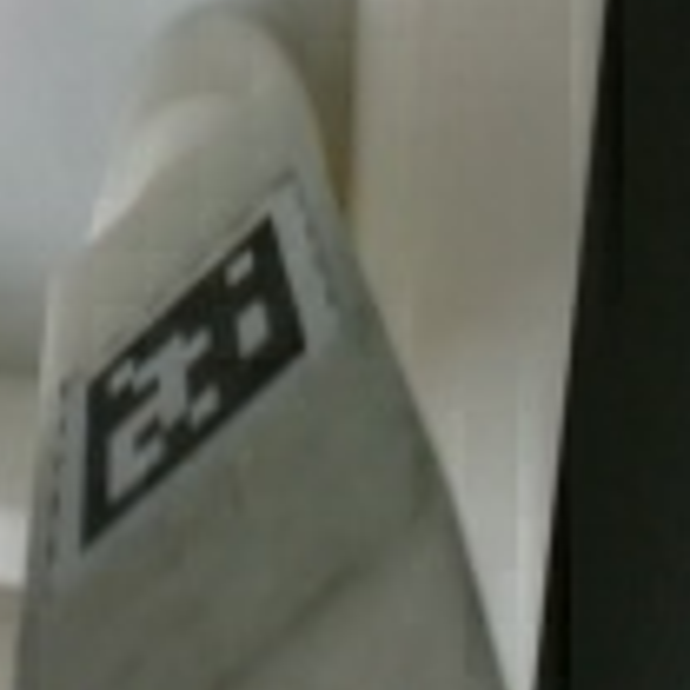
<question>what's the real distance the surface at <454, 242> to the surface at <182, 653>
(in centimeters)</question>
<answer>6.8 cm</answer>
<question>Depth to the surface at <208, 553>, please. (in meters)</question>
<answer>0.085 m</answer>
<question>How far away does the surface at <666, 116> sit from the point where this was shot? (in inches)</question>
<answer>6.5 in</answer>
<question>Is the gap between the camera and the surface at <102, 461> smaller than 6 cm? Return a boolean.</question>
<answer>False</answer>
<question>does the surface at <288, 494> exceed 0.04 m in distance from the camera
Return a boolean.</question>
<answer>True</answer>
